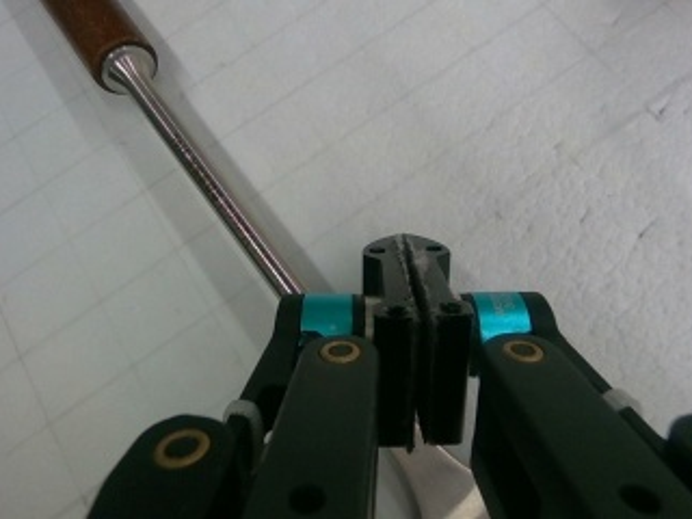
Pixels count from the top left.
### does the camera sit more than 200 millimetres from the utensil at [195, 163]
No.

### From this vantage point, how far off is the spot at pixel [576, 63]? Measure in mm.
Roughly 122 millimetres.

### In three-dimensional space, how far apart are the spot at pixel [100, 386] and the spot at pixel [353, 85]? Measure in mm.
Roughly 102 millimetres.

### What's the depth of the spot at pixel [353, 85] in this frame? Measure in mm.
Roughly 128 millimetres.

